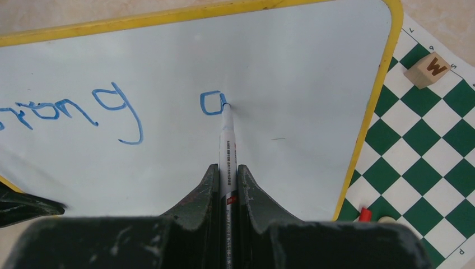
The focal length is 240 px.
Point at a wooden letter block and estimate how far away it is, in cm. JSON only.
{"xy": [429, 69], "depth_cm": 30.0}
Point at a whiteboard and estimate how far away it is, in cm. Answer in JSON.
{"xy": [109, 142], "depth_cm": 20.6}
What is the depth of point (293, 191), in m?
0.25
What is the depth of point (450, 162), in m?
0.32
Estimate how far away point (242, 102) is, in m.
0.17
